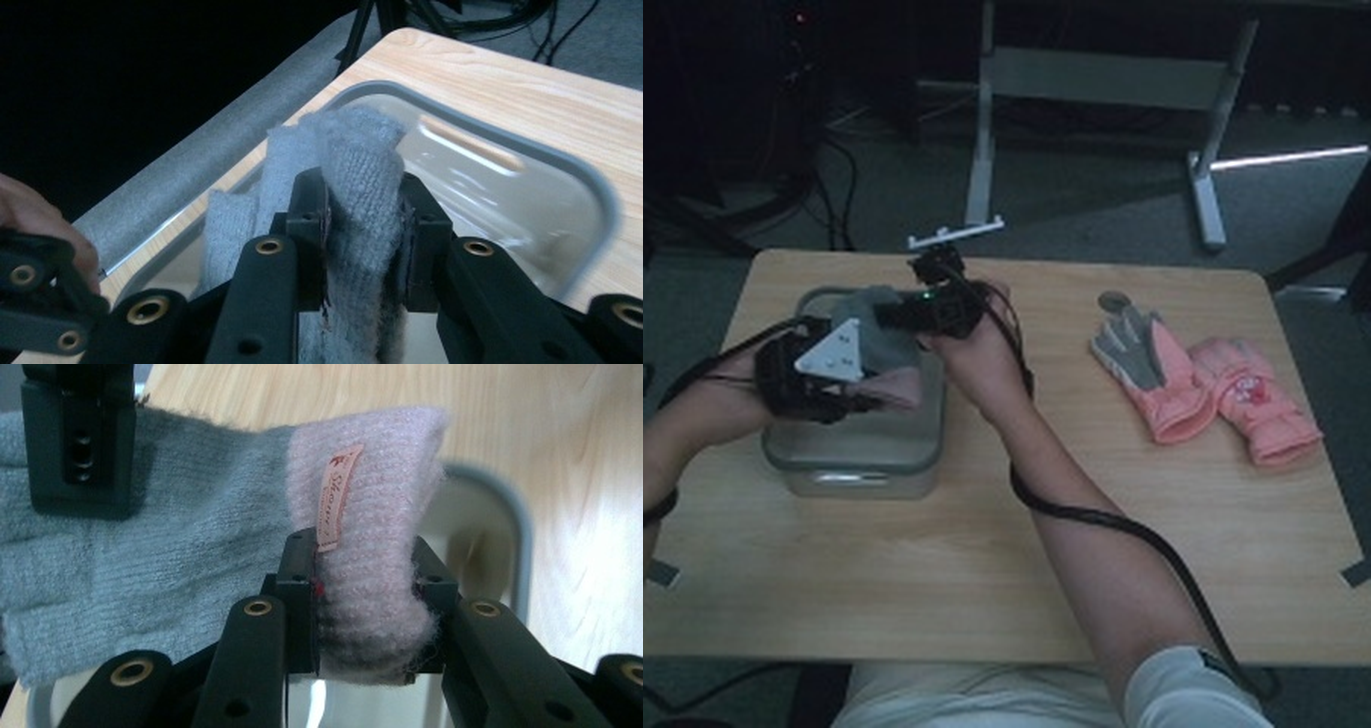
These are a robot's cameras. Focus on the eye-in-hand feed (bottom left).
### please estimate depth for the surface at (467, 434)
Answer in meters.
0.257 meters

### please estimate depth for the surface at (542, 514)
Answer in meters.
0.220 meters

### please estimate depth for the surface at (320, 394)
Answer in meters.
0.323 meters

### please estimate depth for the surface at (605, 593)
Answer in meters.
0.193 meters

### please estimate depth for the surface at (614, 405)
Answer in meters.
0.227 meters

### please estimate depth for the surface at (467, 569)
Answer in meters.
0.225 meters

